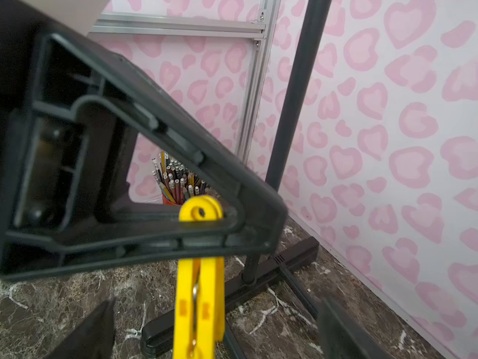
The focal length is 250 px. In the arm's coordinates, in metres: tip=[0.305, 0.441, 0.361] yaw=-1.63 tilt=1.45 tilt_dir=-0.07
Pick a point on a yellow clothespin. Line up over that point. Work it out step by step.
Yellow clothespin: at (200, 318)
Going straight down, the gripper lands at: (217, 292)
Offset right in the image: about -0.007 m
Offset up in the image: about -0.014 m
Image right, in the arm's axes = (cos(yaw), sin(yaw)) = (cos(-1.63), sin(-1.63)) = (-0.059, -0.998)
Image up, in the arm's axes = (-sin(yaw), cos(yaw)) = (0.998, -0.059)
Move = offset right * image right + offset up * image up = -0.007 * (-0.059, -0.998) + (-0.014) * (0.998, -0.059) = (-0.014, 0.008) m
Goal = tip + move = (0.305, 0.441) + (-0.014, 0.008) = (0.291, 0.449) m
Distance to move = sqrt((-0.014)^2 + 0.008^2) = 0.016 m
Lined up to begin with (within 0.02 m)? 0.016 < 0.02, so yes
